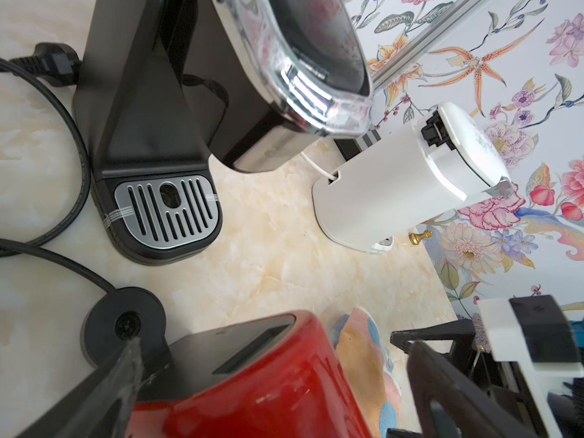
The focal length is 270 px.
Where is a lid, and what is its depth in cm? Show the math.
Location: (475, 148)
Endpoints: (444, 102), (499, 182)
Size in the image = sqrt((499 - 444)**2 + (182 - 102)**2) = 97 px
True size ~ 12.2 cm
Distance = focal length * true size / size in the image = 270 * 12.2 / 97 = 34.0 cm
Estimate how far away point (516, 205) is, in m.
0.63
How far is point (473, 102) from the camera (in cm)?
69.1
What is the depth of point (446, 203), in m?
0.38
